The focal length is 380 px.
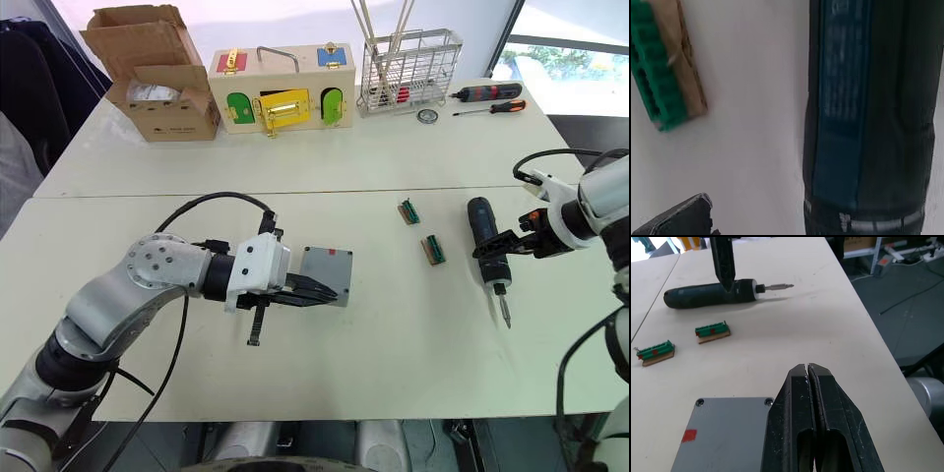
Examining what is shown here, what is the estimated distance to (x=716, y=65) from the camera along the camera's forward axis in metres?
0.165

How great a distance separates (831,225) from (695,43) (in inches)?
3.90

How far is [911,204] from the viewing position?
0.110 m

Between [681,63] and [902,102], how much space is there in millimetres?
101

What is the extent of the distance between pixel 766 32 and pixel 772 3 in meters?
0.011

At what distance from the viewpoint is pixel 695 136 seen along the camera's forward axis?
0.586 feet

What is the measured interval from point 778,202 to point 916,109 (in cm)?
8.8

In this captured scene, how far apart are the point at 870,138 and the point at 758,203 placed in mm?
86

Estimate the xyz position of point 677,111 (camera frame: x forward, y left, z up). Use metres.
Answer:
(0.168, 0.048, 0.002)

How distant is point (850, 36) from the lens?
3.84 inches

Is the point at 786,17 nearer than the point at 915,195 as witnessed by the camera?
No

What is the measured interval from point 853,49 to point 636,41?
10.0 cm

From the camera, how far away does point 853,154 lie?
0.345 feet

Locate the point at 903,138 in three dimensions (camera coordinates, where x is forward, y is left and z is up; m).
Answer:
(0.103, -0.031, -0.006)

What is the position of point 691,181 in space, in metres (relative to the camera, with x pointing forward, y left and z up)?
(0.186, 0.047, -0.031)

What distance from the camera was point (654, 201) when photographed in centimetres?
20.1

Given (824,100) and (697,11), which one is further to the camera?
(697,11)

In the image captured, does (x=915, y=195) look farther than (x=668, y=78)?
No

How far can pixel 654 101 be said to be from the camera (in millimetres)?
170

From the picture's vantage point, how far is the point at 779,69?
6.17 inches

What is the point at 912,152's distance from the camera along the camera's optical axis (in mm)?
105
